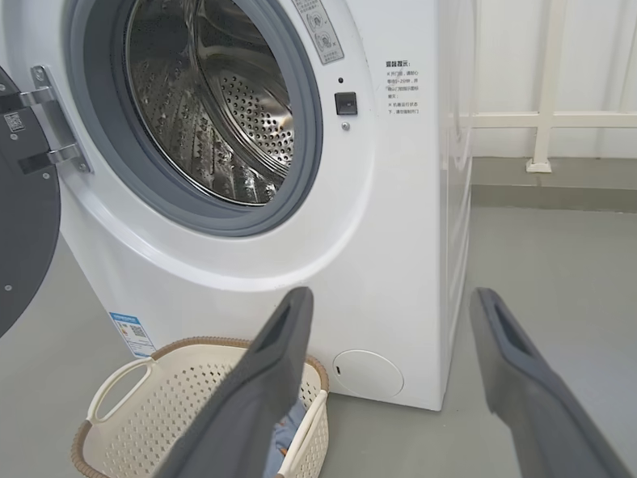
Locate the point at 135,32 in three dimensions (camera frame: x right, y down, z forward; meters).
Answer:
(-0.231, -0.262, 0.536)

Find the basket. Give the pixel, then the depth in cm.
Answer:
(129,421), 56.1 cm

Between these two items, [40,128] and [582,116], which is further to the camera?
[582,116]

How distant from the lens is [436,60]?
320 millimetres

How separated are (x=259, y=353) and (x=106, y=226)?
59.0 cm

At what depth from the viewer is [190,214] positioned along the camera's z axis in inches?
21.74

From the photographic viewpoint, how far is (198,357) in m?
0.622

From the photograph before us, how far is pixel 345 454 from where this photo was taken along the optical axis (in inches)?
21.54

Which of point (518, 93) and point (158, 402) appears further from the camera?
point (518, 93)

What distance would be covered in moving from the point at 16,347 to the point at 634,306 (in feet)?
4.023

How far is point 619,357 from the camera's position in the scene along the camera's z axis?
0.578 m

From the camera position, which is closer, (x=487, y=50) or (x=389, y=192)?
(x=389, y=192)

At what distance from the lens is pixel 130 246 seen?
23.77 inches

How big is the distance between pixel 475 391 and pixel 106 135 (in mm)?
613

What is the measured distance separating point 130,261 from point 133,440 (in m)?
0.241

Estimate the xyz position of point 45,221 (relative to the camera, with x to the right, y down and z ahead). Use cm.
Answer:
(-33.3, -2.2, 53.9)

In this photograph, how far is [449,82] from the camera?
36.3cm

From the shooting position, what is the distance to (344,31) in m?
0.352
